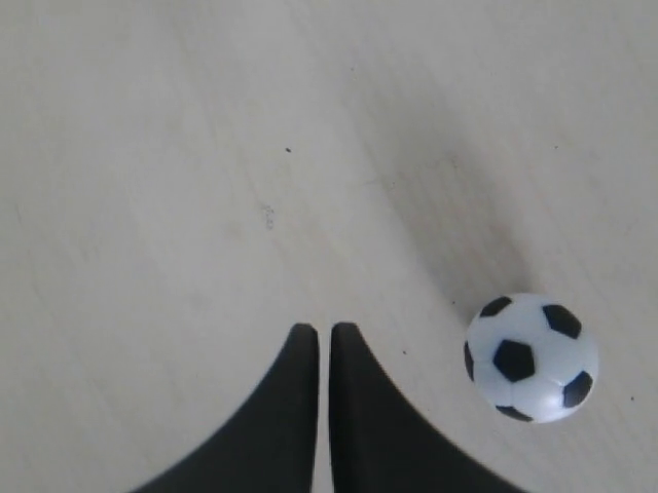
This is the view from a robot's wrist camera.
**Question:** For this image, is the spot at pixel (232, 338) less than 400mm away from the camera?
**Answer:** yes

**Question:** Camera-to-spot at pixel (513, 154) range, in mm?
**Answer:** 160mm

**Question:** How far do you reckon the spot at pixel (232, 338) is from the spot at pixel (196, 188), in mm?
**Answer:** 54mm

